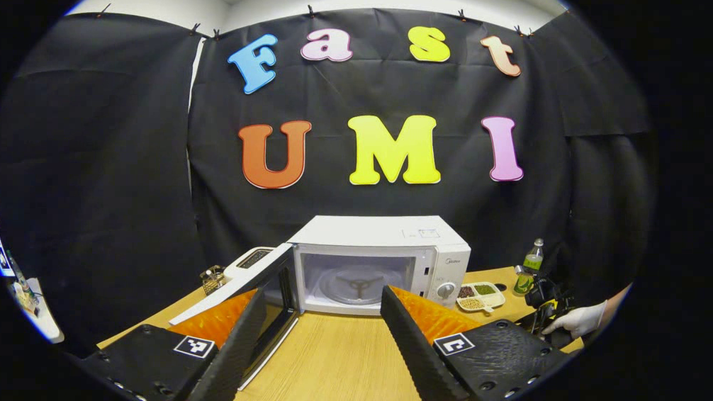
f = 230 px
Please estimate how far the surface at (223,162) lies from the surface at (183,324).
Answer: 34.0 inches.
Give the depth of the surface at (200,61) relative to the camera.
Answer: 27.5 inches.
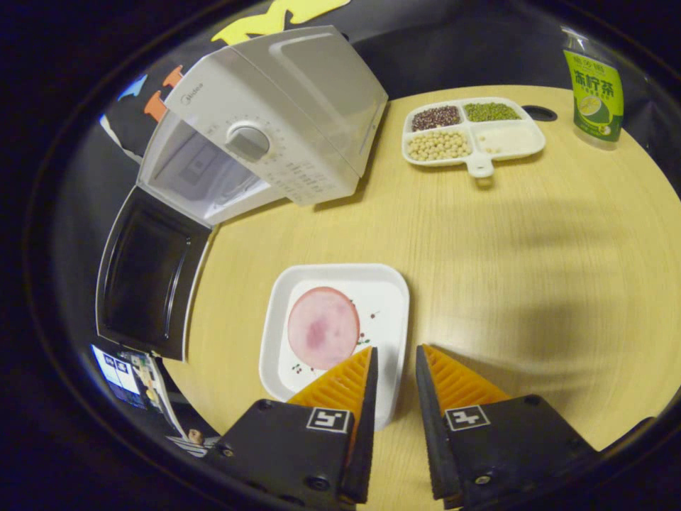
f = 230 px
Please estimate how far the surface at (441,272) lies from the surface at (396,131).
Answer: 9.6 inches.
Give the depth of the surface at (267,227) relative to the camera.
Answer: 13.3 inches.
